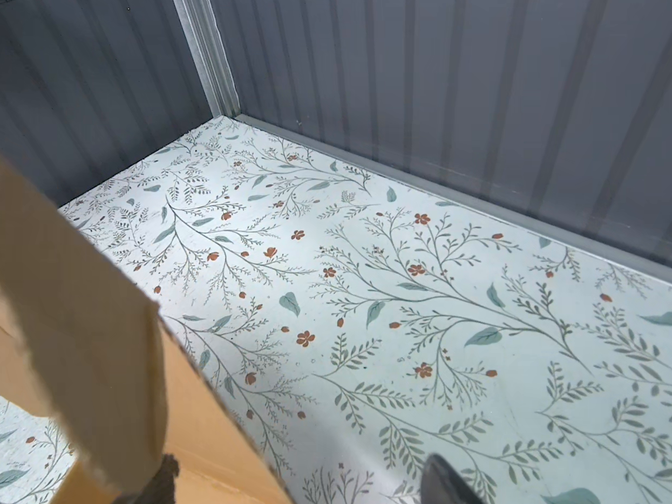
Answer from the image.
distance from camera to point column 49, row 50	0.518 m
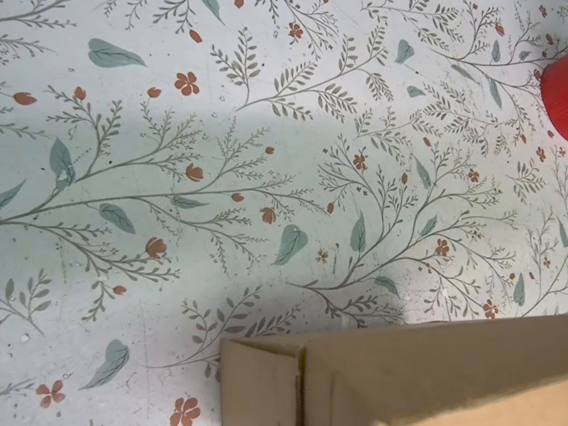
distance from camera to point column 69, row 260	0.236 m
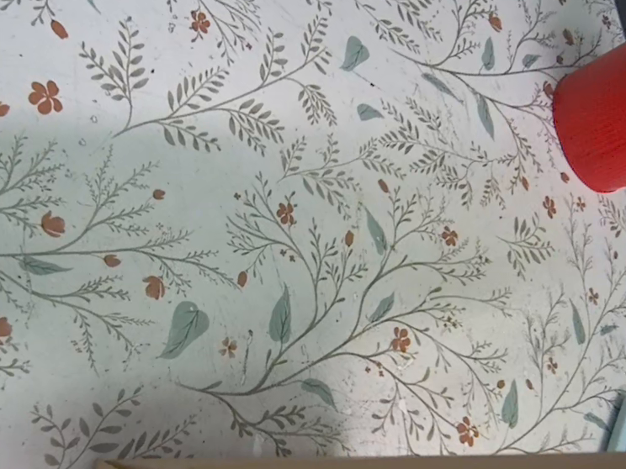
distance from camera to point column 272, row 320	0.314 m
